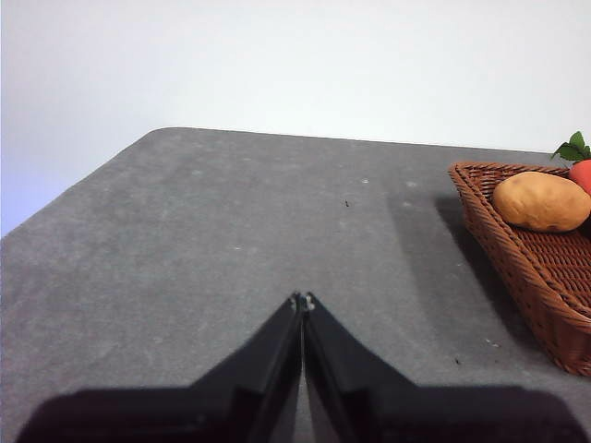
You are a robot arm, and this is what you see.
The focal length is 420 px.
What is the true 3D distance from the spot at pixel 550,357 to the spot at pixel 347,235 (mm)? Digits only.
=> 210
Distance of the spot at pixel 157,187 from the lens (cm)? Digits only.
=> 51.9
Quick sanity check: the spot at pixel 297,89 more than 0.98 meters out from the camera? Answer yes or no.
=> no
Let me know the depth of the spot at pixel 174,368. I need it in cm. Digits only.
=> 27.6
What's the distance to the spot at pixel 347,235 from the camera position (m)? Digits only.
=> 0.446
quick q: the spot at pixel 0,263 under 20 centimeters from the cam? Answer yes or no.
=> no
